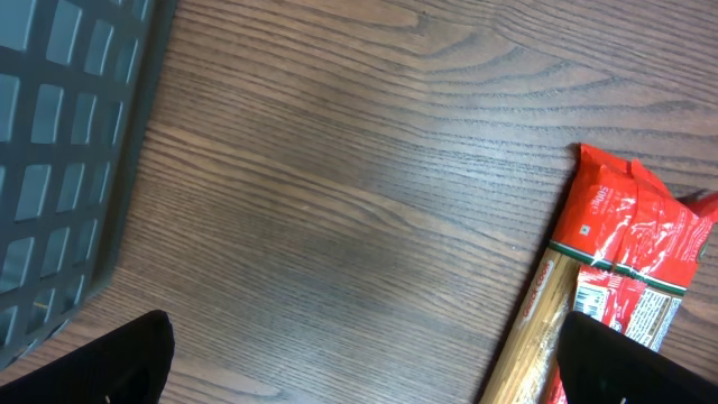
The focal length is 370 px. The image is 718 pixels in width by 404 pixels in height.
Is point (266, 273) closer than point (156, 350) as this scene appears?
No

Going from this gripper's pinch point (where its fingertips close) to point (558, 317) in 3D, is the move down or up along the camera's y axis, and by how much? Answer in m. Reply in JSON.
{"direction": "down", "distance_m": 0.036}

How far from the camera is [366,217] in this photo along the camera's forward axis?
25.2 cm

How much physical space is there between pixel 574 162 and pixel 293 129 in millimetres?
190

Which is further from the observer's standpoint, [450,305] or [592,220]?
[450,305]

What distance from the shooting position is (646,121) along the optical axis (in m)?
0.236

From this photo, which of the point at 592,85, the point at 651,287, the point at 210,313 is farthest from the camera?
the point at 210,313

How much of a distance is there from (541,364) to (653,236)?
0.331 ft

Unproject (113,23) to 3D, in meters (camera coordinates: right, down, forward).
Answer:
(-0.125, -0.091, 0.181)

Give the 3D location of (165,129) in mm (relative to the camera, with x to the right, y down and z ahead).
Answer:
(-137, -51, 254)

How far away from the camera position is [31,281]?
0.175 metres

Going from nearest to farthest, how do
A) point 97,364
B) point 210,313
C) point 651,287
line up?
point 97,364 < point 651,287 < point 210,313

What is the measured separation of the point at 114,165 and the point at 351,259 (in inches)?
6.26

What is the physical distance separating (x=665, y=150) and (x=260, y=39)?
279mm

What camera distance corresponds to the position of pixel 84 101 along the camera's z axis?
17.7cm

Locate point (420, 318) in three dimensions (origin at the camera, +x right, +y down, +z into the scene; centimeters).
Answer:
(4.2, 8.1, 25.7)

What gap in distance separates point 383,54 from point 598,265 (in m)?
0.187

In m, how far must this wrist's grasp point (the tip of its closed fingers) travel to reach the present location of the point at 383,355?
0.183

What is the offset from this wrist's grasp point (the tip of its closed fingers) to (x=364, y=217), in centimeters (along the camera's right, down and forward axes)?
(0.3, -2.4, 15.7)

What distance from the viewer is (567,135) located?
240mm

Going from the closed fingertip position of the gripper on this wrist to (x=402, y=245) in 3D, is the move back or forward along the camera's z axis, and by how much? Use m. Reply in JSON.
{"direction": "forward", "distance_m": 0.157}

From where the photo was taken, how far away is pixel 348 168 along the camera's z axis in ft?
0.819

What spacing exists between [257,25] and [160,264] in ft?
0.597

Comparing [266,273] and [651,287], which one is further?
[266,273]

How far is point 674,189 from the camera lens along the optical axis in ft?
0.784

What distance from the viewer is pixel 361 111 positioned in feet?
0.806

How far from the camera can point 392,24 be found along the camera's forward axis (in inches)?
9.42
